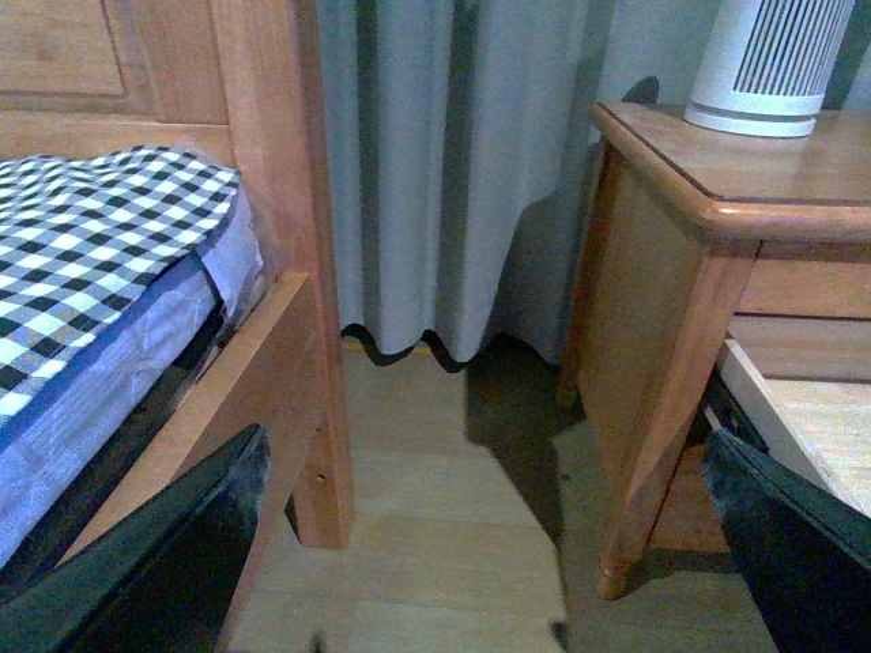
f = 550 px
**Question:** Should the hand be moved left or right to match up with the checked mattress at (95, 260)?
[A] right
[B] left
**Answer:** B

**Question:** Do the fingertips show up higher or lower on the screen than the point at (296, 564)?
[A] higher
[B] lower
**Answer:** A

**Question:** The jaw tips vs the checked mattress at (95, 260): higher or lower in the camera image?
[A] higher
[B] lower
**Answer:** B

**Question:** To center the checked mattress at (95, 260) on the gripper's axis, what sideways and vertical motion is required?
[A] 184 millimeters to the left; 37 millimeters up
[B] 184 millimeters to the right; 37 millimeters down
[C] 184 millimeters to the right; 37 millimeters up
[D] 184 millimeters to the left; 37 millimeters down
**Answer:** D

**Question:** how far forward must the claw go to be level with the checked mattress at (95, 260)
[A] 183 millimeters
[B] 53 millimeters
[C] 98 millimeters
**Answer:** A

